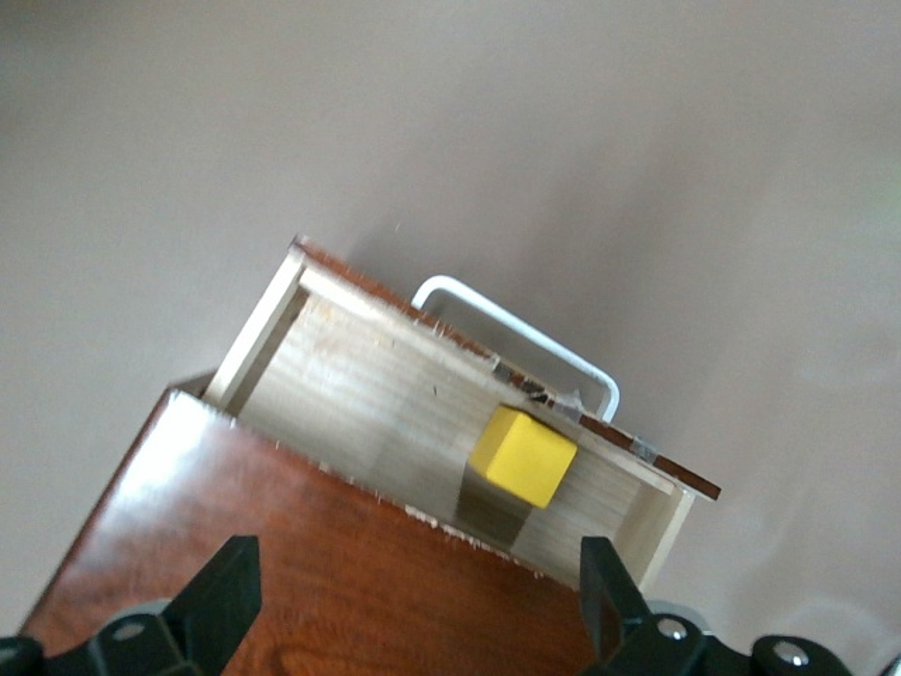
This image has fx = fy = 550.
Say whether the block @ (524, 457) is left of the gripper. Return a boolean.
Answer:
False
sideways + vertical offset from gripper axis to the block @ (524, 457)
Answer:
You'd move 56 millimeters right and 29 millimeters down.
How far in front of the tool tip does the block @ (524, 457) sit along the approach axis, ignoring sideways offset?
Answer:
That'd be 195 millimeters.
